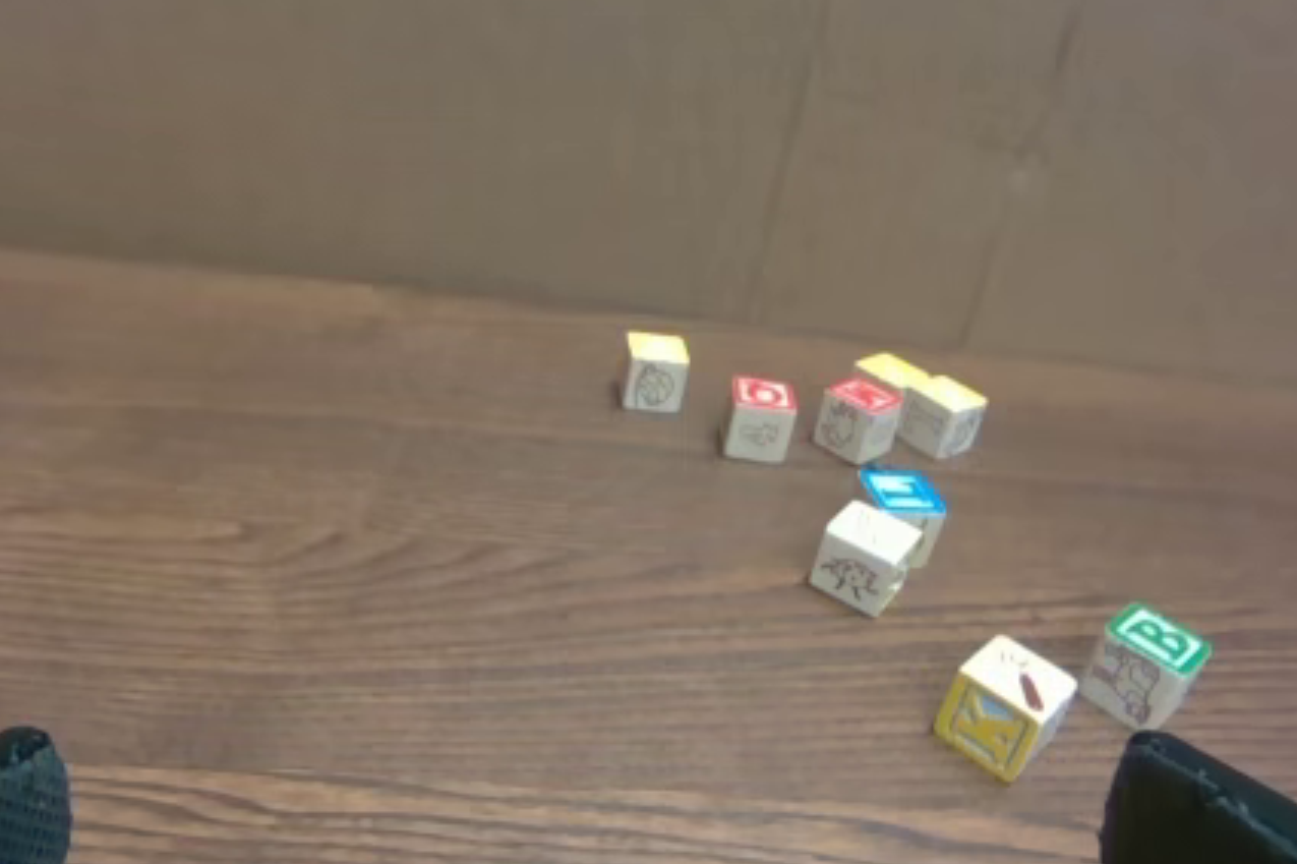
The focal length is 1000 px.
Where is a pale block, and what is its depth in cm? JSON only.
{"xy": [856, 432], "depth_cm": 49.1}
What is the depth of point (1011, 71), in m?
0.56
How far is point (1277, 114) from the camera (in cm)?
58.0
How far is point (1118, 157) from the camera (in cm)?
59.0
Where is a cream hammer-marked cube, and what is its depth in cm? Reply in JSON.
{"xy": [868, 541], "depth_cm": 38.6}
